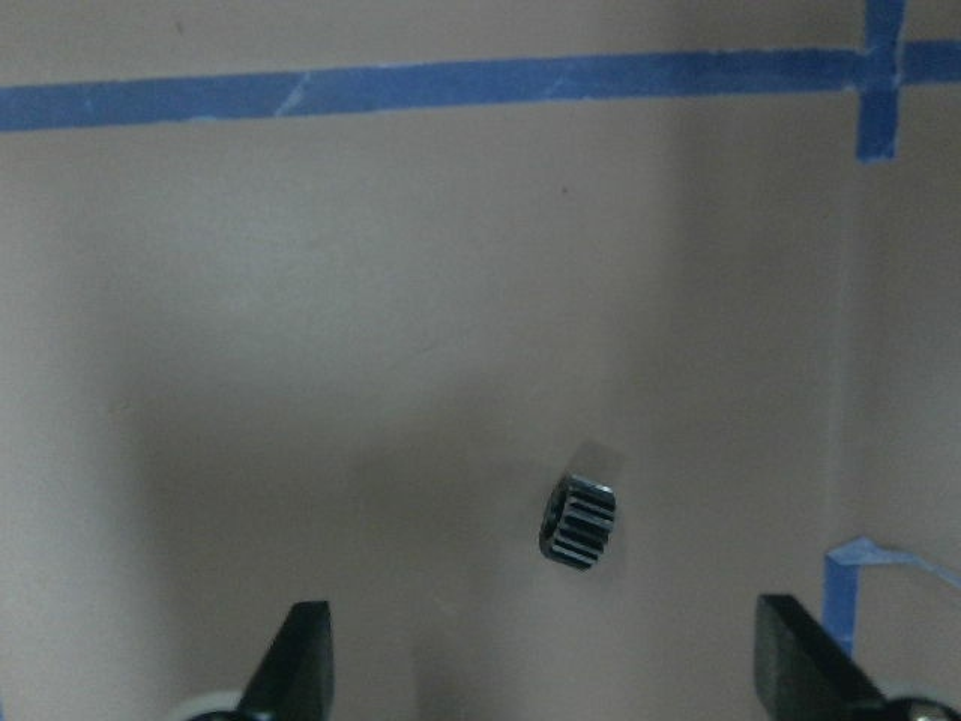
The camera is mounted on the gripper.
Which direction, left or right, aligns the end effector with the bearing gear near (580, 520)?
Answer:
right
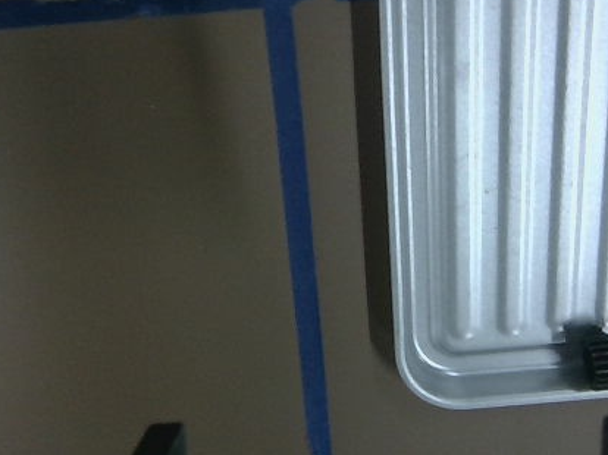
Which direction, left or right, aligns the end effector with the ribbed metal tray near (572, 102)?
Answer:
right
